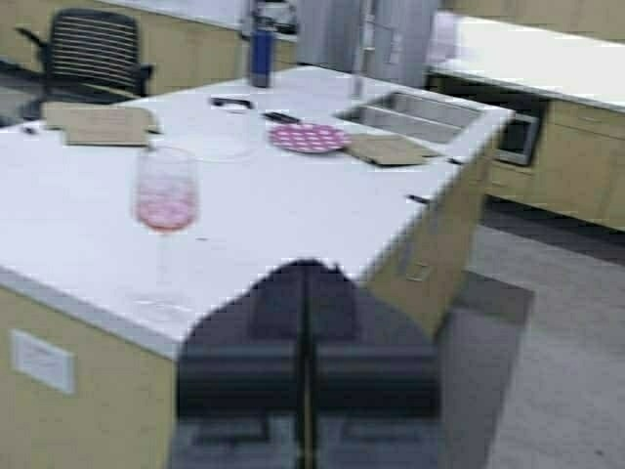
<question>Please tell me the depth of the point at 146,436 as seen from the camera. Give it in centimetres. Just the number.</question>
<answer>91.4</answer>
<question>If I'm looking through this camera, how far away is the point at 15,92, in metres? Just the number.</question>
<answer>4.593</answer>
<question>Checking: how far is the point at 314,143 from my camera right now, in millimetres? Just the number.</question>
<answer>1625</answer>
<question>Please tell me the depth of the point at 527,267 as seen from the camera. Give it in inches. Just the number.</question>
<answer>127.1</answer>
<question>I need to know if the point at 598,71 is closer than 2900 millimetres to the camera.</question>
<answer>nope</answer>
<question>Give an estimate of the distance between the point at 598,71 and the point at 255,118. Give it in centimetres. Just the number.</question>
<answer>266.1</answer>
